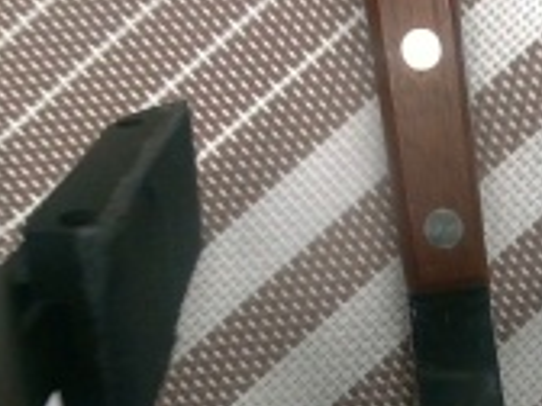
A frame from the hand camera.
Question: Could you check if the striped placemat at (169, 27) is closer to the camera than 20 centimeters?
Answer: Yes.

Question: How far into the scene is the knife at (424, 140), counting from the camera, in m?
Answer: 0.107

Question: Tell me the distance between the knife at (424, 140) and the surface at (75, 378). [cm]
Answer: 6.0

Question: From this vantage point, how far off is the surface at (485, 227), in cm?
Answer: 11.2

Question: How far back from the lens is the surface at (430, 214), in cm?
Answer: 10.7

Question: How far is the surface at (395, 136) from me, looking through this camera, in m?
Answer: 0.108

